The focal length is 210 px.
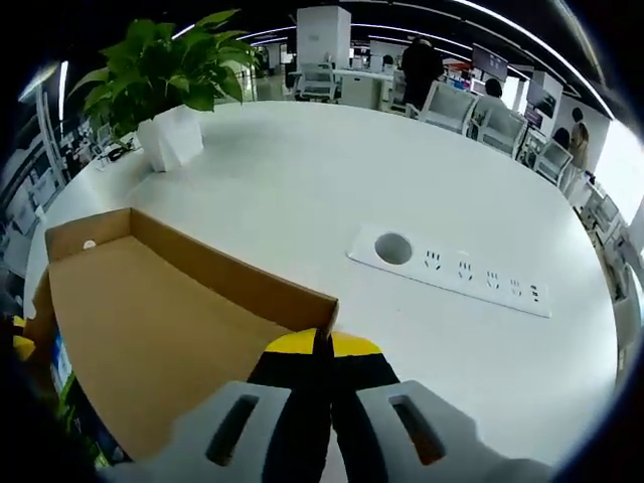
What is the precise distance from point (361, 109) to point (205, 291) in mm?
690

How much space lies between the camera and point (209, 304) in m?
0.163

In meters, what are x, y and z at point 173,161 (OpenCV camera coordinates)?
(-0.308, -0.157, 0.336)

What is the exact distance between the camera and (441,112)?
52.35 inches

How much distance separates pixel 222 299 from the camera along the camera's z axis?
0.168 m

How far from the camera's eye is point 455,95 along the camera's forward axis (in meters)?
1.152

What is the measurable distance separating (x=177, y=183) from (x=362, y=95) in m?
2.730

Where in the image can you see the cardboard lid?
[151,332]

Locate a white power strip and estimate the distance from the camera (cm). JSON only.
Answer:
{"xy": [453, 274], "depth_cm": 19.2}

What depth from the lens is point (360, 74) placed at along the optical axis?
6.774 ft

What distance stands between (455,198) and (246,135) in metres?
0.458

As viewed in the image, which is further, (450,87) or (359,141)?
(450,87)

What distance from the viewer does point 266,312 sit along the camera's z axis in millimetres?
155

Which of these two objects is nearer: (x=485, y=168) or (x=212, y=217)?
(x=212, y=217)

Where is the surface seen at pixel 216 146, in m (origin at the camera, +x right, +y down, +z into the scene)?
(-0.242, -0.208, 0.407)

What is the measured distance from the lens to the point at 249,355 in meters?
0.135

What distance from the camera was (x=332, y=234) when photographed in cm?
22.8

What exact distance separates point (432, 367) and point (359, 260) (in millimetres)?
123

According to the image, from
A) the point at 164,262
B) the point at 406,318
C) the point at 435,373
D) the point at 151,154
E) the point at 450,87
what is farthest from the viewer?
the point at 450,87
